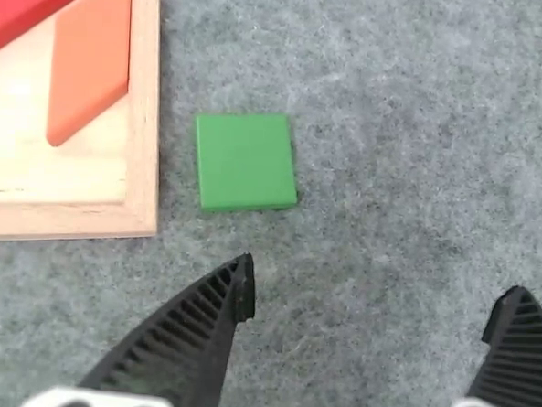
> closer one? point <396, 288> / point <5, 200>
Point <5, 200>
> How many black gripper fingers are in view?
Two black gripper fingers are in view.
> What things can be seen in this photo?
There is a green square, a wooden tray holding an orange piece and part of a red piece, a grey felt-like surface, and two black gripper fingers.
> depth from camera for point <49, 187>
~145mm
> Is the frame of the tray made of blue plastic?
No, the frame of the tray looks like light-coloured wood.
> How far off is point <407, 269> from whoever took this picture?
~167mm
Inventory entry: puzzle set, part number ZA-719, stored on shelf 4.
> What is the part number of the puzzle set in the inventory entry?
The part number of the puzzle set is ZA-719.
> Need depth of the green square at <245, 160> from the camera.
~155mm
